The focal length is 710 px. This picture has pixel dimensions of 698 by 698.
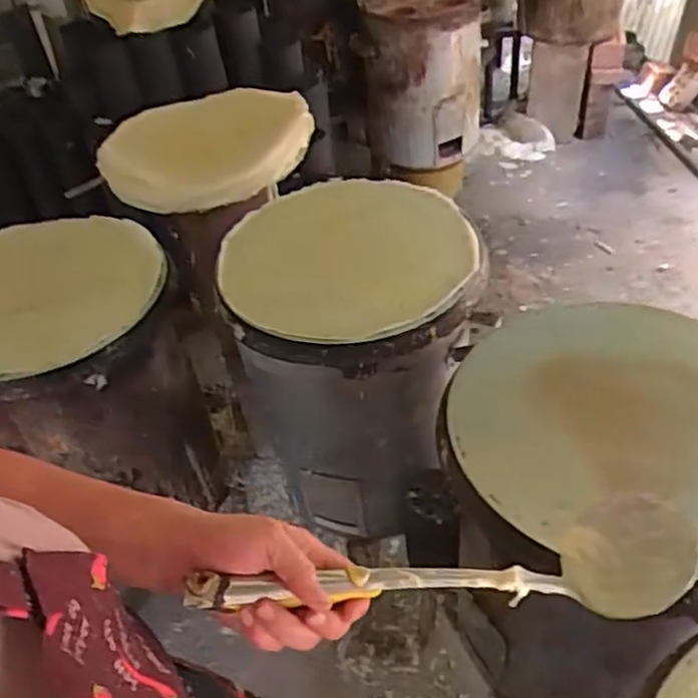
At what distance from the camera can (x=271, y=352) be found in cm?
98.4

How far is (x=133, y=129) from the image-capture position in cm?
147.8

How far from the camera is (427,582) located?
47.0 cm

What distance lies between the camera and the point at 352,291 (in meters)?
1.164

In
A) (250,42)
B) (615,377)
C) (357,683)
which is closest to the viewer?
(615,377)

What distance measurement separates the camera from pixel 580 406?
83.6cm

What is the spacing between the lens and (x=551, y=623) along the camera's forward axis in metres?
0.819

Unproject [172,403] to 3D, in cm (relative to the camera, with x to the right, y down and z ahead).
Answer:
(-28.6, 8.9, 116.1)

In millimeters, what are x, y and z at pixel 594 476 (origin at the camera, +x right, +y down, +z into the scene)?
(262, 137, 765)

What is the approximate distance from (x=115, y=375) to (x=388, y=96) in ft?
5.120

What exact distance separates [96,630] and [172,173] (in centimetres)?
117.0

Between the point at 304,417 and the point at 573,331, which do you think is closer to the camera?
the point at 573,331

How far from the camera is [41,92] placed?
197.8 centimetres

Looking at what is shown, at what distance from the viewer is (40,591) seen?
0.981 ft

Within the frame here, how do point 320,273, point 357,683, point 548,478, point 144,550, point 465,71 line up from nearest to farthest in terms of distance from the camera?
point 144,550 → point 548,478 → point 320,273 → point 357,683 → point 465,71

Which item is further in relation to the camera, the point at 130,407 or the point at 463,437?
the point at 130,407

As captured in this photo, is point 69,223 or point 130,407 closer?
point 130,407

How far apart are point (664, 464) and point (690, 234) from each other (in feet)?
6.092

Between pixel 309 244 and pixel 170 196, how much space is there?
0.275m

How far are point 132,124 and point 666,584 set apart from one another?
1.354 m

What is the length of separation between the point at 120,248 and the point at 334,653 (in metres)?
0.902

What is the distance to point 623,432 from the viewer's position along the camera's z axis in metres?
0.801

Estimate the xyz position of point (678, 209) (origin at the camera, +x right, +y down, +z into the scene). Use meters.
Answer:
(1.118, -0.475, 2.426)
